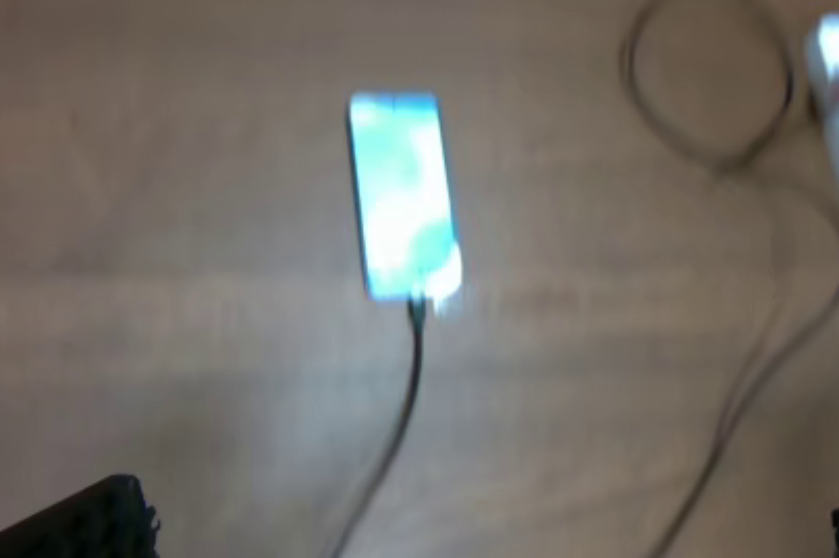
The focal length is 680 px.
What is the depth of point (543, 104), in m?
0.60
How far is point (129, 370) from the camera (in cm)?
46.2
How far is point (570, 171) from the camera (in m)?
0.59
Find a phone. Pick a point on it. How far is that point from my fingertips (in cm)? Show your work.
Where the fingertips would meet: pixel (470, 515), depth: about 9.5 cm
Phone: pixel (403, 200), depth: about 53.4 cm
Forward = object depth - fingertip depth = 53.4 - 9.5 = 43.9 cm
Right of the fingertips: about -5.7 cm
Down from the fingertips: about -9.4 cm
Straight-line distance = sqrt(forward^2 + right^2 + down^2) = sqrt(43.9^2 + (-5.7)^2 + (-9.4)^2) = 45.3 cm
